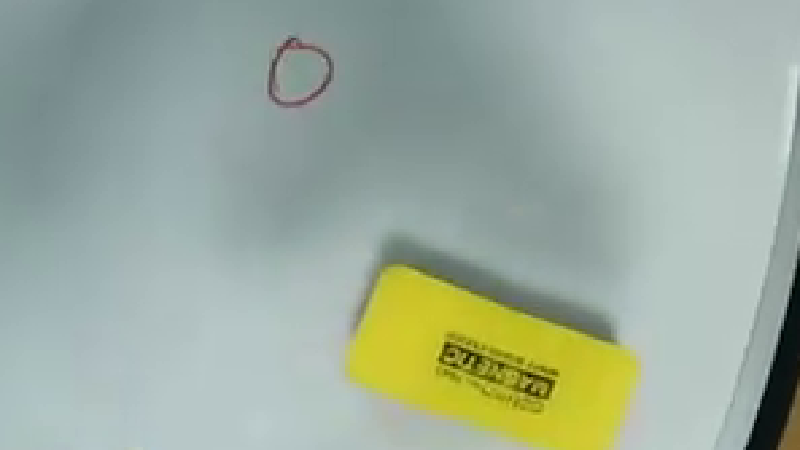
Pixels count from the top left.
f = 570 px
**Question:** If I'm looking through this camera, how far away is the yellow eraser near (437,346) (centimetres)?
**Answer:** 20.9 cm

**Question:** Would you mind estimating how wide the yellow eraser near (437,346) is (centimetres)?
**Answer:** 4.5 cm

